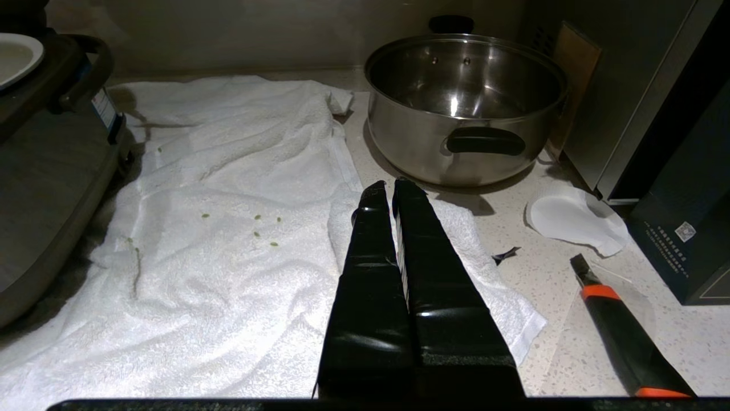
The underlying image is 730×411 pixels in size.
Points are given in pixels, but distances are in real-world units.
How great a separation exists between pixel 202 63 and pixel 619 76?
0.63 m

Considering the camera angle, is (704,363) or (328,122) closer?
(704,363)

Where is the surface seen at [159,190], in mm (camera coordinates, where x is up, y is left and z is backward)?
(19, 249, -439)

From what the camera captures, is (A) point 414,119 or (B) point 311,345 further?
(A) point 414,119

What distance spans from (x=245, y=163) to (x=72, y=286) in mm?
221

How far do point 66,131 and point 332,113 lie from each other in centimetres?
32.0

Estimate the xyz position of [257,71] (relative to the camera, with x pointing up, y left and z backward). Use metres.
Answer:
(0.242, 0.200, -0.664)

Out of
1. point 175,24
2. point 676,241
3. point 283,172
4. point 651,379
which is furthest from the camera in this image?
point 175,24

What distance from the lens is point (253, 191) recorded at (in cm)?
44.1

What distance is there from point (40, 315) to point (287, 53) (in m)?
0.50

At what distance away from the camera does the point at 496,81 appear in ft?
1.70

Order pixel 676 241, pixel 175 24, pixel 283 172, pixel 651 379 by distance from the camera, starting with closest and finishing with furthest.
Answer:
1. pixel 651 379
2. pixel 676 241
3. pixel 283 172
4. pixel 175 24

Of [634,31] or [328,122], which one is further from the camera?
[328,122]

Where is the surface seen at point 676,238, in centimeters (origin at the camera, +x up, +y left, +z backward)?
(-2.9, -28.1, -33.6)

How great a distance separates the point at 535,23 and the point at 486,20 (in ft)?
0.28

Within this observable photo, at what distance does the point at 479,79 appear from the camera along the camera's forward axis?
524 millimetres

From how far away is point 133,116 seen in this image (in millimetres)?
569

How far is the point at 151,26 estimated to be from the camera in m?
0.61

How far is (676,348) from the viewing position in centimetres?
30.9

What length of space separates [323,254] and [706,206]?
33.4cm

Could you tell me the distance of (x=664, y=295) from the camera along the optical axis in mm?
342

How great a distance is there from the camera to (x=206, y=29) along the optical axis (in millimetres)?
613

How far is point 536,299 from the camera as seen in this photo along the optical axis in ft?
1.10
